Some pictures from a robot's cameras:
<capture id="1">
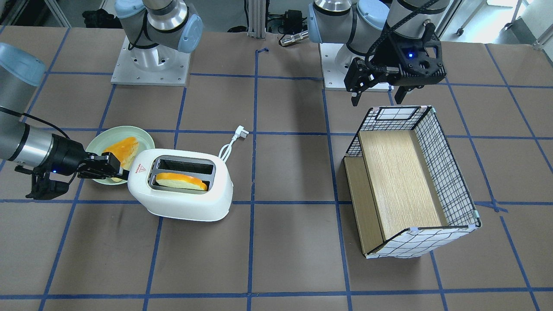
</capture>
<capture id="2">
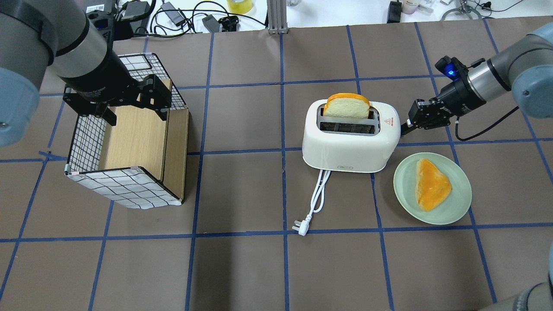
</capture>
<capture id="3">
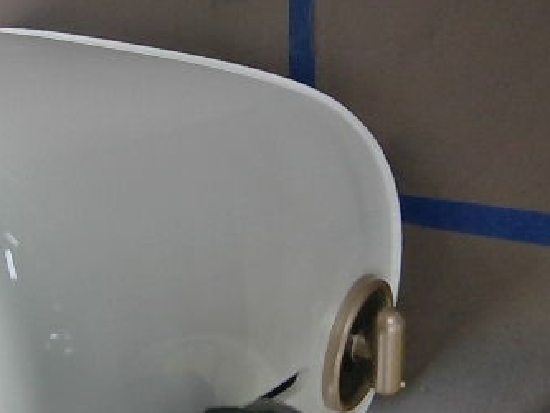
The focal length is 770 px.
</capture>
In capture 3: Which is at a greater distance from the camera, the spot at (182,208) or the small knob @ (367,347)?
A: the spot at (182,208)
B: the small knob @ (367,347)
B
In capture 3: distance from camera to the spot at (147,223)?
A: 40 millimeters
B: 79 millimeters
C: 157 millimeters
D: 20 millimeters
C
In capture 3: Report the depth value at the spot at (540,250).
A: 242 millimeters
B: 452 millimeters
A
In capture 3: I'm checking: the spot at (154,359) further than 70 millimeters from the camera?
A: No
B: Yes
B
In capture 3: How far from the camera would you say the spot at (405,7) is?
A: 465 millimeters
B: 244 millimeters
B
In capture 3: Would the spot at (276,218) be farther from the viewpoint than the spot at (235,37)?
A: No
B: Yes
A
